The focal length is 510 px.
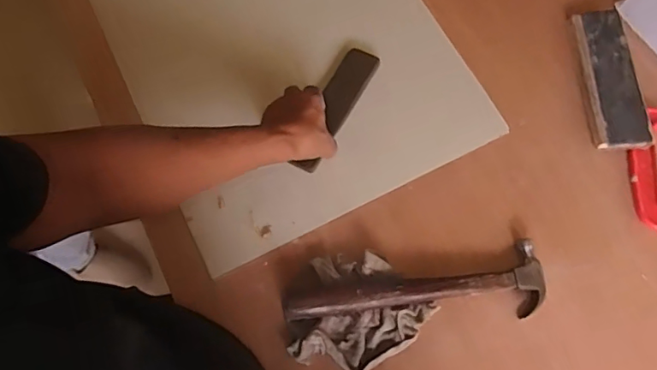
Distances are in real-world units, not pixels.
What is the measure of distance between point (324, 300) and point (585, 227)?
14.32 inches

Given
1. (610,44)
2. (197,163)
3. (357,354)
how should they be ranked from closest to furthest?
1. (197,163)
2. (357,354)
3. (610,44)

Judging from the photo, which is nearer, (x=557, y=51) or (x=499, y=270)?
(x=499, y=270)

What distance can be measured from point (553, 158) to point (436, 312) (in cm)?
27.4

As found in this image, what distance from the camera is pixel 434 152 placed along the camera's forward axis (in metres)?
0.710

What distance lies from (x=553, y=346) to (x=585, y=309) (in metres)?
0.065

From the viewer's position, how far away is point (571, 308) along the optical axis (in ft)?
2.111

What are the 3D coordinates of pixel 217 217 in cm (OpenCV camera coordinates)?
(-14.6, 4.2, 67.0)

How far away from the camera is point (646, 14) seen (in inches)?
29.41

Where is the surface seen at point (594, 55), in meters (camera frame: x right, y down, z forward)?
(0.384, -0.187, 0.735)

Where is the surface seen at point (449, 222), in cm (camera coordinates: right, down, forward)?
(16.3, 5.0, 68.4)

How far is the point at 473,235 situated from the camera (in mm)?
677

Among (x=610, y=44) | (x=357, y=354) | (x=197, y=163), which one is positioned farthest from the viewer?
(x=610, y=44)

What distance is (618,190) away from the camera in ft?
2.257

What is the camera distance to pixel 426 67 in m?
0.737

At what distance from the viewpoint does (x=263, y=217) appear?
2.201 ft

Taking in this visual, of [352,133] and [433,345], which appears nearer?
[433,345]

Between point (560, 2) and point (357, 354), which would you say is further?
point (560, 2)

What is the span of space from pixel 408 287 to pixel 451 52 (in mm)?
341

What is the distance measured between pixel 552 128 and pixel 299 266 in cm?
40.4

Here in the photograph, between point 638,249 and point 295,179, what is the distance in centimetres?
46.2

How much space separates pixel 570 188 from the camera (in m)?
0.697

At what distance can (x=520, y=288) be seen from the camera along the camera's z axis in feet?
2.080
